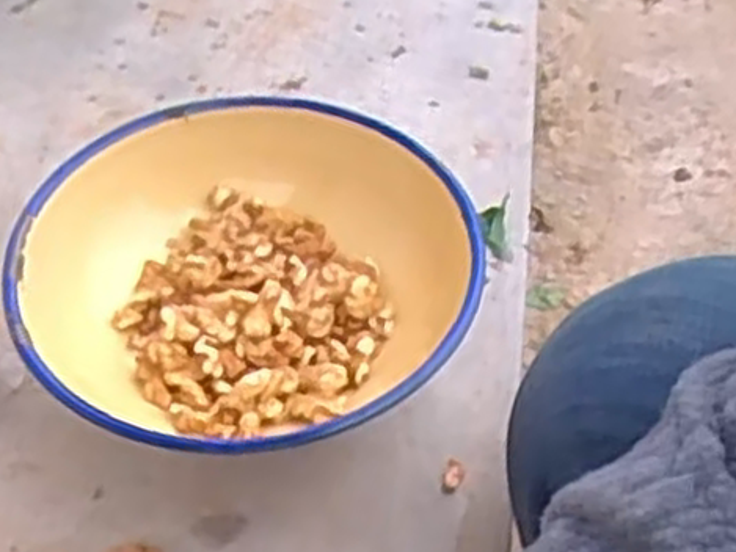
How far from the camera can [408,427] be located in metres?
0.50

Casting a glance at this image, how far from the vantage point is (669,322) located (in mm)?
362

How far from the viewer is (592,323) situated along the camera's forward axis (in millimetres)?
379

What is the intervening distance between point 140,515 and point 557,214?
2.031 ft

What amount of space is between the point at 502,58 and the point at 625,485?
0.46 meters

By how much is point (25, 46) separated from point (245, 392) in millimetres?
334

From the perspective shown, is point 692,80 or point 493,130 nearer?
point 493,130

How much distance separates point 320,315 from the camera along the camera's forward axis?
490 mm

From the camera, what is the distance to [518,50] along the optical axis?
2.281 ft

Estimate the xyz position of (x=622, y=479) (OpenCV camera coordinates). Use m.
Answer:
(0.065, 0.052, 0.277)

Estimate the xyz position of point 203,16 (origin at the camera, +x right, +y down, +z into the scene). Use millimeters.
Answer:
(-105, -166, 713)

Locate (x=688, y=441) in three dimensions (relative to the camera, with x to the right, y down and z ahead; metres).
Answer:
(0.081, 0.042, 0.276)

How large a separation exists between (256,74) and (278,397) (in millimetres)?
271

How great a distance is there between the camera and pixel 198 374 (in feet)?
1.55

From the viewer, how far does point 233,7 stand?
72.1 centimetres

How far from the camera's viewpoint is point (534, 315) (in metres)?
0.91

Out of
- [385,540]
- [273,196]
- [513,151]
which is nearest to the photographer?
[385,540]

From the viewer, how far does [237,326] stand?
1.565ft

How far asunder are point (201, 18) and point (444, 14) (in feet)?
0.52

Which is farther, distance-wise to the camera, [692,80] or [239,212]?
[692,80]

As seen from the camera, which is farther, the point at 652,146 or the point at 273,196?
the point at 652,146

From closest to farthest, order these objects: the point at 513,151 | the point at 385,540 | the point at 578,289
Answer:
the point at 385,540, the point at 513,151, the point at 578,289

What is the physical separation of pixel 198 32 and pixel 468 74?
0.566ft
